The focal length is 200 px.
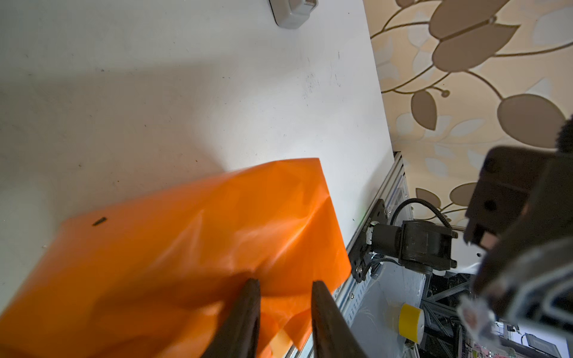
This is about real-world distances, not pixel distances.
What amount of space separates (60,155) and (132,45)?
0.097m

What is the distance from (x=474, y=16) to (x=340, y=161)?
1.327 feet

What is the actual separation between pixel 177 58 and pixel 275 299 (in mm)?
210

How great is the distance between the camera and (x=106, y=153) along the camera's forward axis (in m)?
0.153

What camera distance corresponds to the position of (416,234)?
378mm

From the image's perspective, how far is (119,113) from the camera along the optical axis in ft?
0.521

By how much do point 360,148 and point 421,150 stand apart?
0.972ft

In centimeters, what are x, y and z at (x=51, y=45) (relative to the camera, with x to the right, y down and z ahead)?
(-15.9, -8.5, 13.5)

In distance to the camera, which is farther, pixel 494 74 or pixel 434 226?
pixel 494 74

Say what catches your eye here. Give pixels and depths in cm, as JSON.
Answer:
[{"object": "grey-white tape dispenser", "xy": [292, 12], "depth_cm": 25.8}]

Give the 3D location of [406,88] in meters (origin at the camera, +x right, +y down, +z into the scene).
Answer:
(0.332, -0.234, 0.548)

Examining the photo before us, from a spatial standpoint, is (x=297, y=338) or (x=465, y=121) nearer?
(x=297, y=338)

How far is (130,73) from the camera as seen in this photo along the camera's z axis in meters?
0.164

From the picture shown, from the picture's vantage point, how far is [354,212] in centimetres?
42.3

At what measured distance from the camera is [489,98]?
0.460 metres

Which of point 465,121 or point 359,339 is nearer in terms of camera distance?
point 359,339

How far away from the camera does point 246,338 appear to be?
2.61 inches

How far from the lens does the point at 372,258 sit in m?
0.458
